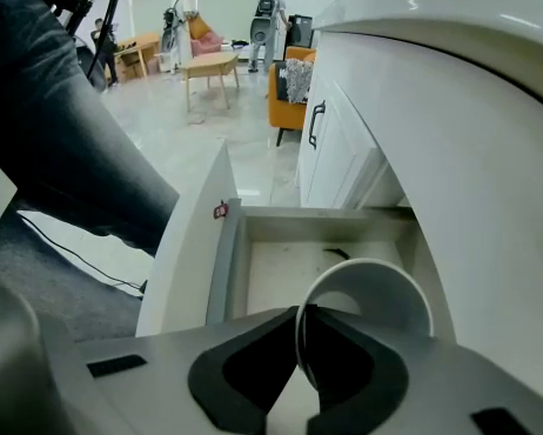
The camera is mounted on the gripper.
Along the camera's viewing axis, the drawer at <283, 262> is nine inches out.
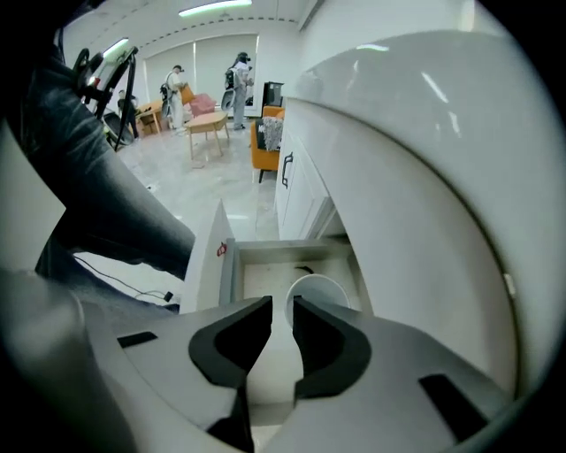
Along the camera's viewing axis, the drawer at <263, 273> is nine inches out.
